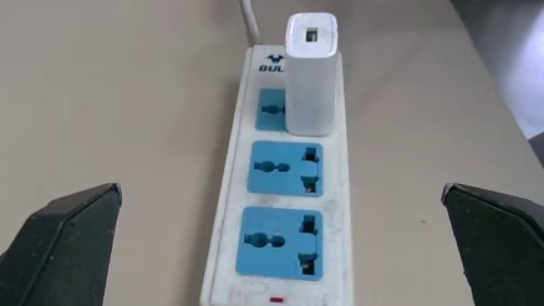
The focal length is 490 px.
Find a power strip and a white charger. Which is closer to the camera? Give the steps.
Power strip: at (276, 292), depth ≈ 18.5 cm
White charger: at (313, 35), depth ≈ 22.7 cm
Depths: 18.5 < 22.7
Answer: power strip
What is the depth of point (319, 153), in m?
0.229
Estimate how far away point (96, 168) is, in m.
0.273
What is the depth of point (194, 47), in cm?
35.1
